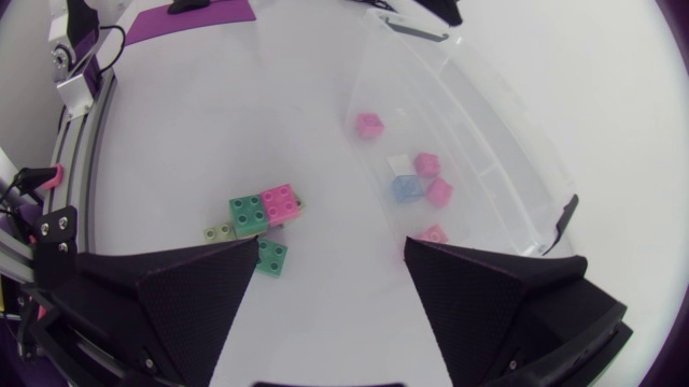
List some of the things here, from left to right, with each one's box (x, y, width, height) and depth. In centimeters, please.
purple mat: [126, 0, 130, 45], 40.3 cm
green toy brick: [203, 223, 34, 21], 21.9 cm
green toy brick: [229, 196, 39, 43], 21.2 cm
green toy brick: [255, 239, 32, 38], 22.1 cm
pink toy brick: [259, 184, 40, 43], 22.7 cm
clear plastic container: [343, 10, 232, 246], 18.3 cm
pink toy brick: [355, 113, 29, 26], 28.7 cm
blue translucent toy brick: [392, 175, 32, 28], 25.0 cm
pink toy brick: [414, 153, 26, 24], 20.5 cm
pink toy brick: [416, 224, 33, 19], 22.0 cm
pink toy brick: [425, 177, 28, 30], 19.5 cm

